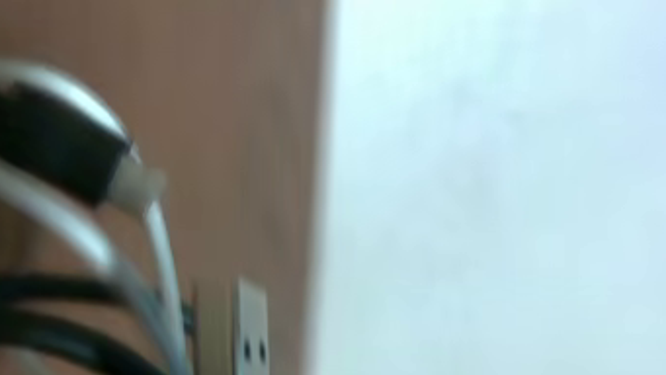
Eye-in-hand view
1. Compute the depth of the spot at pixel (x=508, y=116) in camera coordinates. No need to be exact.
~52 cm
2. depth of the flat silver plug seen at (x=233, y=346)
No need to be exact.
~8 cm
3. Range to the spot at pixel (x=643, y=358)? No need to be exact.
~56 cm
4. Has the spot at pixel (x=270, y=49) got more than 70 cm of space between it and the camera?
Nope
